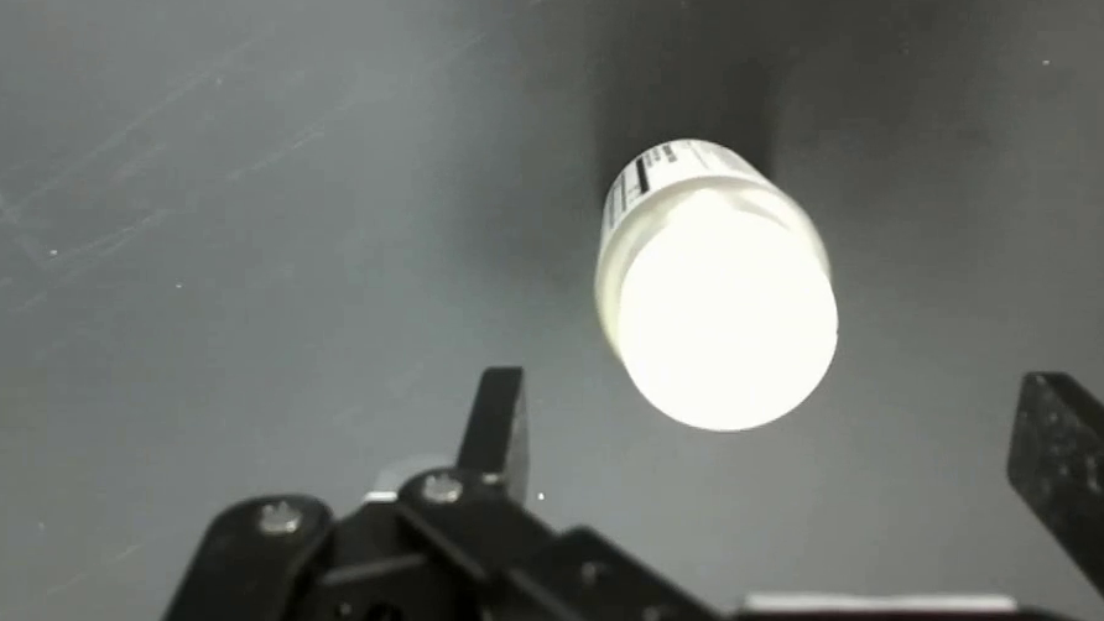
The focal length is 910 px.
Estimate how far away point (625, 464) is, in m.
0.296
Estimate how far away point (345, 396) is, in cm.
28.9
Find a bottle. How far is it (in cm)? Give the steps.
Pixel: (714, 277)
Endpoints: (600, 312), (825, 256)
Size in the image = sqrt((825 - 600)^2 + (312 - 256)^2) = 232 px
Physical size ≈ 4.6 cm
Distance = focal length * physical size / size in the image = 910 * 4.6 / 232 = 18.0 cm
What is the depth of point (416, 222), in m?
0.273
